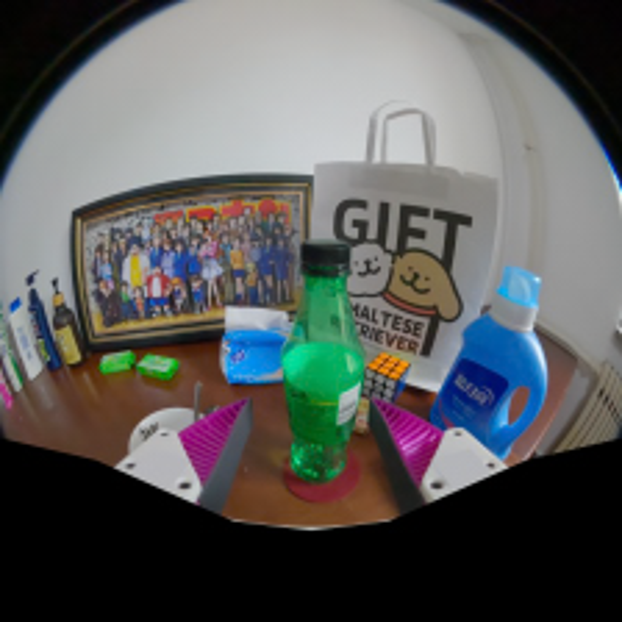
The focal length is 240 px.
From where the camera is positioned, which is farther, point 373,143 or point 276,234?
point 276,234

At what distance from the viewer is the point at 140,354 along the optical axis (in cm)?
43.2

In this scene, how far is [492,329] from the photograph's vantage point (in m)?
0.204

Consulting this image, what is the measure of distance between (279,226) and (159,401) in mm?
425

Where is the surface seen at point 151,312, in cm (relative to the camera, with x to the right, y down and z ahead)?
(-35.2, 0.5, 45.0)

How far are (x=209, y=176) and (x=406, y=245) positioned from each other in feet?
1.317

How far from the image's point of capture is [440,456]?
0.250 feet

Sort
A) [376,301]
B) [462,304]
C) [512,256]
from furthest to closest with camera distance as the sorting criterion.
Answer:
[512,256]
[376,301]
[462,304]

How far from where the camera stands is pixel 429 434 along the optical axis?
98 mm

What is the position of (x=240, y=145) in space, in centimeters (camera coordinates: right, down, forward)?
(-16.4, -38.0, 44.8)

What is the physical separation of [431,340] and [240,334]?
297 mm

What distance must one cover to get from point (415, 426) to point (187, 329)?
49.0 centimetres

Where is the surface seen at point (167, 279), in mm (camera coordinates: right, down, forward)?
(-305, -66, 450)

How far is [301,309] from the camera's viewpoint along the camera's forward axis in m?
0.153

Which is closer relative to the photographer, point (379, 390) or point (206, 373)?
point (379, 390)

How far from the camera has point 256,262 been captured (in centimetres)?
51.1

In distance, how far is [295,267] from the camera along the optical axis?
0.545 meters

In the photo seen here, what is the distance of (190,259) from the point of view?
45.9 centimetres

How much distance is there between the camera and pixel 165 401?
32.2 cm

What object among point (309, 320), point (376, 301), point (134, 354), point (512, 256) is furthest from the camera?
point (512, 256)

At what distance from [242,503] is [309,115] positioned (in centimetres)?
75.7

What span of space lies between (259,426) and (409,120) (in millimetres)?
886

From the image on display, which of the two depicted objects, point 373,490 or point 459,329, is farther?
point 459,329
